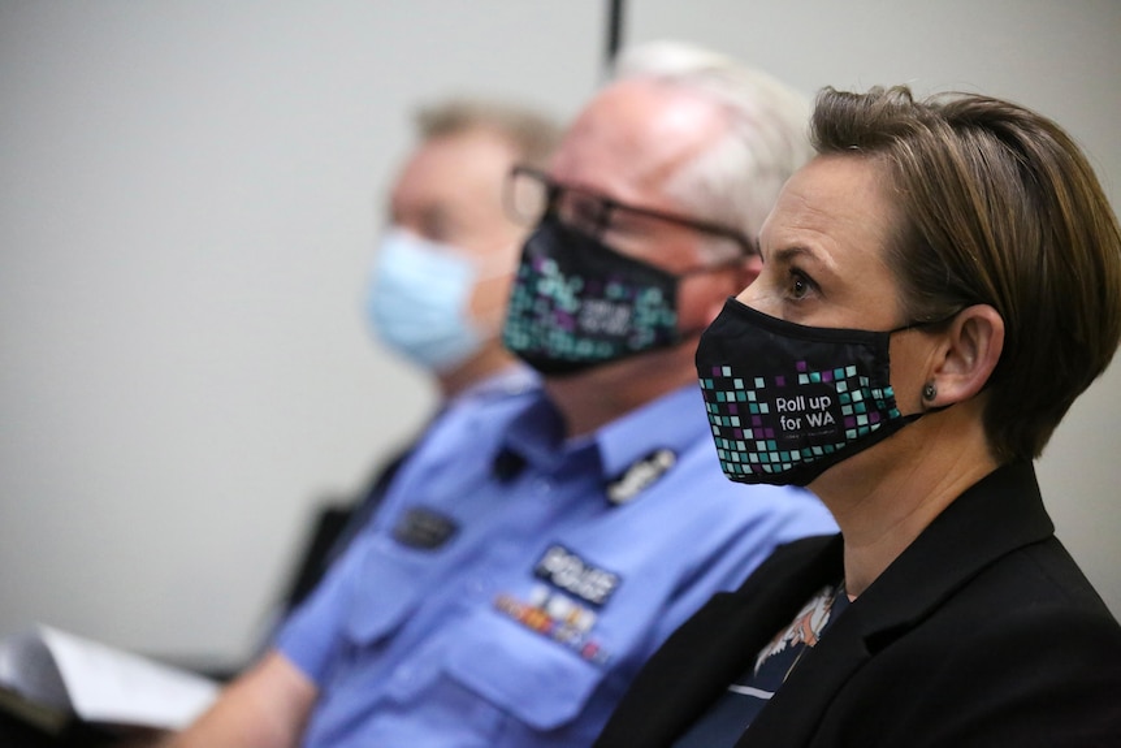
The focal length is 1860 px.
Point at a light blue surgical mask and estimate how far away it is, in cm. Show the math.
Location: (424, 301)
Opposite edges: (389, 230), (457, 364)
Apparent size = √((457 − 389)² + (364 − 230)²) = 150 px
Real size ≈ 13.3 cm
Distance from the camera = focal length × real size / apparent size = 1860 × 13.3 / 150 = 164.9 cm
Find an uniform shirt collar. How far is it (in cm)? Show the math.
Location: (613, 437)
Opposite edges: (503, 445), (706, 422)
Apparent size = √((706 − 503)² + (445 − 422)²) = 204 px
Real size ≈ 13.0 cm
Distance from the camera = focal length × real size / apparent size = 1860 × 13.0 / 204 = 118.5 cm
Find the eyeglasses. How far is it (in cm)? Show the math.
Location: (596, 208)
Opposite edges: (507, 190), (754, 245)
Apparent size = √((754 − 507)² + (245 − 190)²) = 253 px
Real size ≈ 16.7 cm
Distance from the camera = focal length × real size / apparent size = 1860 × 16.7 / 253 = 122.8 cm
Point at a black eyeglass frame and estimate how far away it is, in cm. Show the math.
Location: (615, 204)
Opposite edges: (506, 181), (756, 246)
Apparent size = √((756 − 506)² + (246 − 181)²) = 258 px
Real size ≈ 16.7 cm
Distance from the camera = focal length × real size / apparent size = 1860 × 16.7 / 258 = 120.4 cm
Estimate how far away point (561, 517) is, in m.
1.198
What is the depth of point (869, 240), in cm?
85.4
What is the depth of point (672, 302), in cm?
116.6
